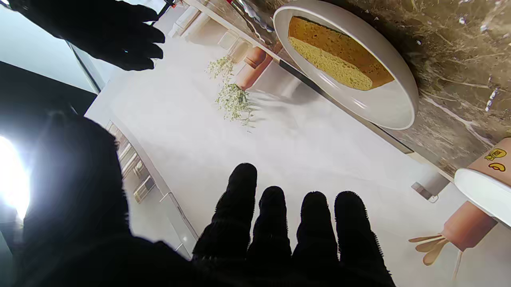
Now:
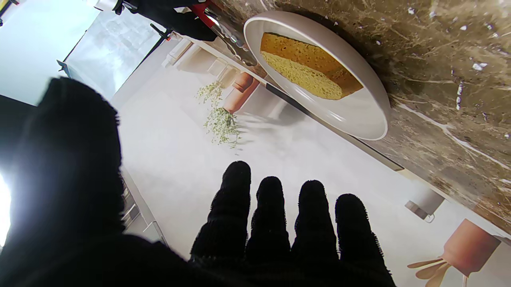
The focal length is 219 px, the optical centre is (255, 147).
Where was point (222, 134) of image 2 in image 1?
[234, 110]
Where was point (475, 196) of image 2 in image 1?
hidden
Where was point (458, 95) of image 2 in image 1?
[490, 99]
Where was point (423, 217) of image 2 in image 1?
[427, 198]
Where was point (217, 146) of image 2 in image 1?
[229, 122]
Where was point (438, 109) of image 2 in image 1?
[467, 107]
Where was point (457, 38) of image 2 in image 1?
[503, 52]
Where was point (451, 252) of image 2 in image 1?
[450, 229]
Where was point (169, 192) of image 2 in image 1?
[182, 166]
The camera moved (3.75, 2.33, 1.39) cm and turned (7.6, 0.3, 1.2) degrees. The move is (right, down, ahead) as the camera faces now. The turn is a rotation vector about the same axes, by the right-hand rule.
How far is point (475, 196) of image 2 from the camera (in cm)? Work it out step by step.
In image 1: hidden, so can't triangulate
Depth ≈ 34.4 cm
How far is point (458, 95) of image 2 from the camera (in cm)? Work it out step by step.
In image 1: (490, 99)
Lens distortion: small
Without the rotation = (490, 99) rotated by (-7.6, -0.3, -1.2) degrees = (482, 124)
Disparity in y = 124 − 95 = 29 px
Pixels from centre = 124 − 147 = -23 px
Depth = (focal length × move down − pixels from centre × move ahead) / disparity = (219 × 2.33 − (-23) × 1.39) / 29 = (510.27 − (-31.97)) / 29 = 542.24 / 29 = 18.7 cm
